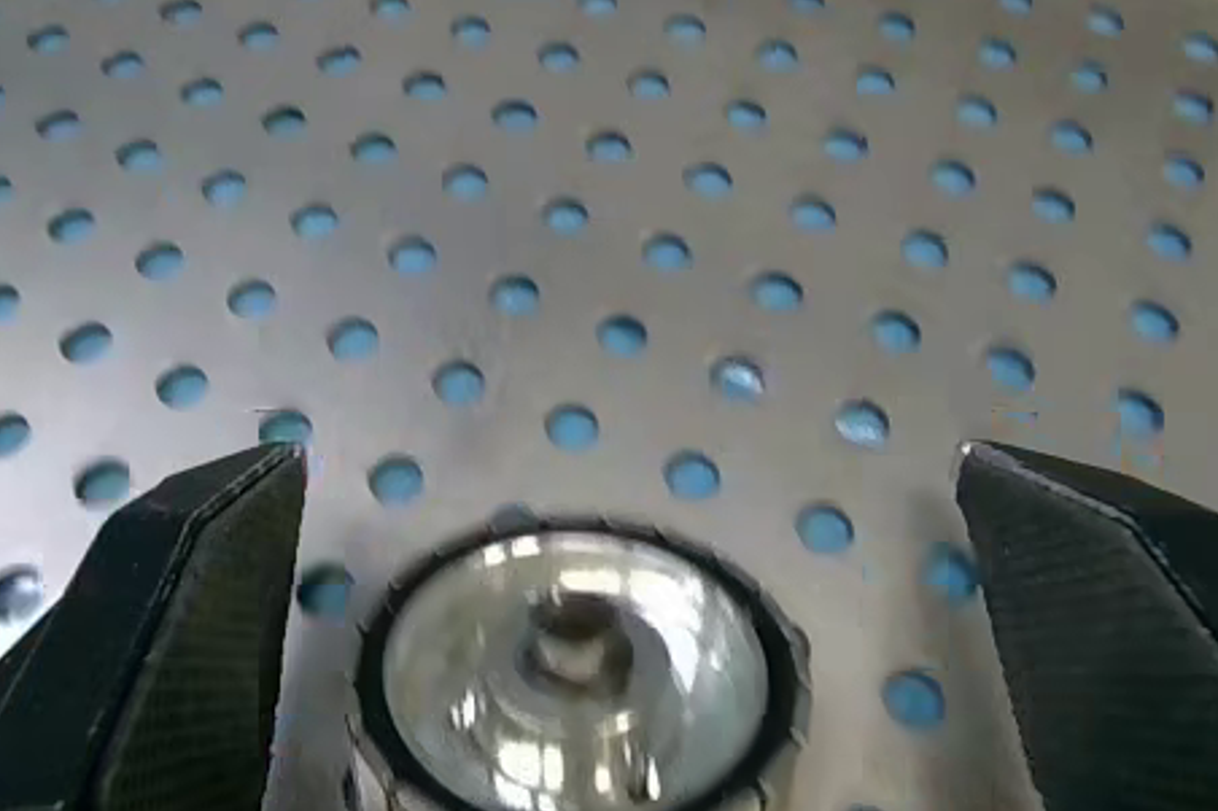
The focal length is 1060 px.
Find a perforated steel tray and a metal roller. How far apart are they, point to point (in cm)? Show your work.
Perforated steel tray: pixel (675, 125), depth ≈ 15.9 cm
Metal roller: pixel (580, 718), depth ≈ 8.1 cm
Gap across the image ≈ 6.7 cm
Depth gap = 15.9 - 8.1 = 7.8 cm
Straight-line distance = √(gap across the image² + depth gap²) = √(6.7² + 7.8²) = 10.3 cm
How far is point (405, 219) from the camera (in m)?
0.15
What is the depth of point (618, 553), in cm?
9.2
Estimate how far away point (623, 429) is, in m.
0.13
